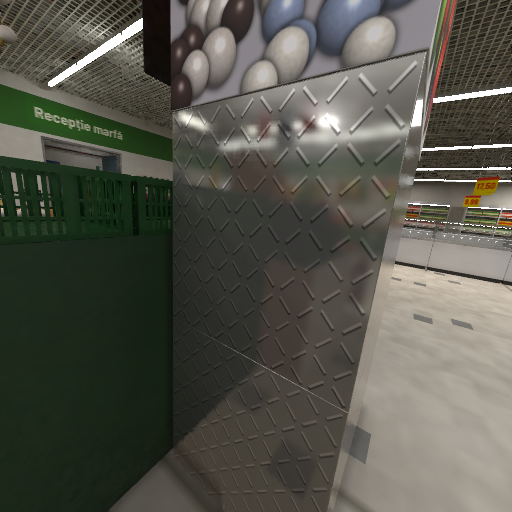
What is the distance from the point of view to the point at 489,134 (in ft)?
17.739

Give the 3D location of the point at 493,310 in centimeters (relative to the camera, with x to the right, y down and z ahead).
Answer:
(349.6, 80.2, 331.0)

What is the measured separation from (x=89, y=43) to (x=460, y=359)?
19.789 feet

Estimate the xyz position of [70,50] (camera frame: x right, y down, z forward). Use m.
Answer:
(-2.902, -3.214, 3.518)

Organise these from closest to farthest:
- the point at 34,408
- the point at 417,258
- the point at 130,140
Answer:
the point at 34,408 → the point at 417,258 → the point at 130,140

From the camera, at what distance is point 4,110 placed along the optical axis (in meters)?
4.393

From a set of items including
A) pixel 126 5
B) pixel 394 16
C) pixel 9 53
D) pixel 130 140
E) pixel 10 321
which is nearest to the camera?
pixel 394 16

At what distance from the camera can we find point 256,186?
613mm

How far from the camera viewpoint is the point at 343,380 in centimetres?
55.0

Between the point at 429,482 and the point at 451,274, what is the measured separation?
562.5 centimetres

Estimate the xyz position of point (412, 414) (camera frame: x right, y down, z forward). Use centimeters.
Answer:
(101.3, 102.6, 145.6)

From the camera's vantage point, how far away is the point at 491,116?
4.465 m

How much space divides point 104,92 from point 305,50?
20.816 ft

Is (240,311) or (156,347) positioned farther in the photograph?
(156,347)

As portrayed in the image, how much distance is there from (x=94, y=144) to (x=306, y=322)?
724.8 cm

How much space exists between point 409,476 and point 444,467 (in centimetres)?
22.4

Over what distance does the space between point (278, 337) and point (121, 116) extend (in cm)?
764.7

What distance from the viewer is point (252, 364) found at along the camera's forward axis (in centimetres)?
71.5

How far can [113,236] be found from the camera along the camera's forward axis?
28.67 inches

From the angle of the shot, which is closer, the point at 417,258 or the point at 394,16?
the point at 394,16

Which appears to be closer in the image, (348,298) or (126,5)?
(348,298)

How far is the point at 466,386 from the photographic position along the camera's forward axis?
1.743 metres

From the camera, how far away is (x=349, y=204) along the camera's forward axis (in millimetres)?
486
